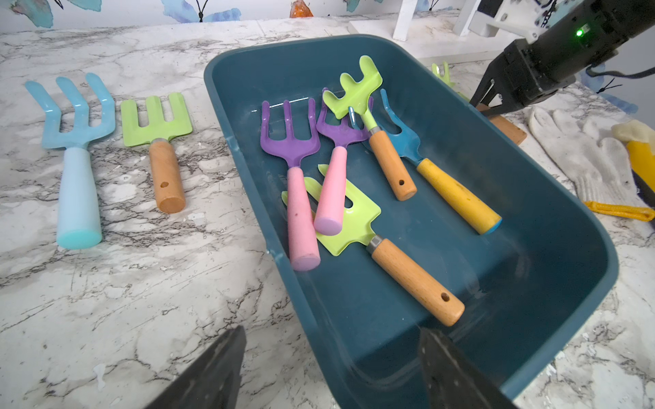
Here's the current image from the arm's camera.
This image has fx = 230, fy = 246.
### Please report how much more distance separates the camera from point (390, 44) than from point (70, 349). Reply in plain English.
I'd say 5.4 in.

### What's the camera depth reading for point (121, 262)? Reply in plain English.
7.6 in.

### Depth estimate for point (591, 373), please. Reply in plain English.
That's 7.5 in.

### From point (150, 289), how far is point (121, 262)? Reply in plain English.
Straight line: 1.5 in.

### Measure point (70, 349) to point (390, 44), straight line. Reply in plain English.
I get 16.3 in.

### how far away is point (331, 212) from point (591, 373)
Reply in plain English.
That's roughly 9.9 in.

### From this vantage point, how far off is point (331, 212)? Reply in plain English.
About 7.7 in.

